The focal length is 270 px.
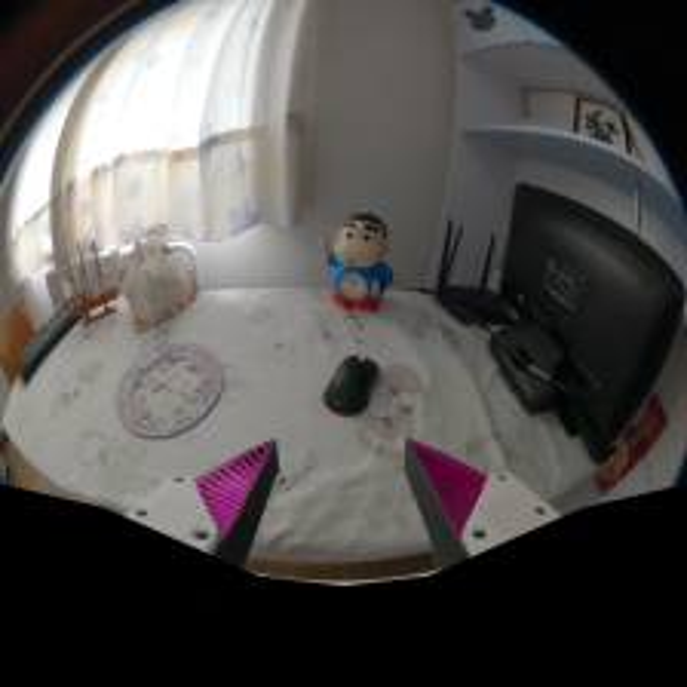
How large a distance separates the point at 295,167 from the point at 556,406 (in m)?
0.847

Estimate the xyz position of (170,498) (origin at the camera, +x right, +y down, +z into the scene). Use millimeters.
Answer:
(-69, 62, 75)

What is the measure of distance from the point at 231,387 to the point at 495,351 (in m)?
0.517

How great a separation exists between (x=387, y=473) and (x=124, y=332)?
0.631 m

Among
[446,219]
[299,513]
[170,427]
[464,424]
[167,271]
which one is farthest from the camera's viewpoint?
[446,219]

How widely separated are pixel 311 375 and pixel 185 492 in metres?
0.365

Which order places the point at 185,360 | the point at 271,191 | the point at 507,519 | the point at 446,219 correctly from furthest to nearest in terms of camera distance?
1. the point at 446,219
2. the point at 271,191
3. the point at 185,360
4. the point at 507,519

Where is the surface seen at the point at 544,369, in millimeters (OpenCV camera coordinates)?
(364, 50, 384)

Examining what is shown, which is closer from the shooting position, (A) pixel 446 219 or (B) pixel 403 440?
(B) pixel 403 440

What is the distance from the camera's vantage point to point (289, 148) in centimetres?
57.5

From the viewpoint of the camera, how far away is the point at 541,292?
426mm

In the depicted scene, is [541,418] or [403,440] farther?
[541,418]

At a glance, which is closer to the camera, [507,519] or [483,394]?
[507,519]

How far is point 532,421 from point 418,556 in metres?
0.318

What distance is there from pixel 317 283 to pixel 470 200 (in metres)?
0.618

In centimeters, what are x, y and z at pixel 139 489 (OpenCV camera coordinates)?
(-27.3, 19.7, 23.1)

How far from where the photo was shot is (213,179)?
1.834 feet

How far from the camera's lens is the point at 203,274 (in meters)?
0.888

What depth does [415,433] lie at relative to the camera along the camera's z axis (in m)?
0.369

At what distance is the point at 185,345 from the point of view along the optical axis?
0.473m

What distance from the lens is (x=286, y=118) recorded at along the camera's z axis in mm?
509

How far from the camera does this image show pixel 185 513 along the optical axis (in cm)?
6.8

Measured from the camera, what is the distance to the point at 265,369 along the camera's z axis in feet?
1.470
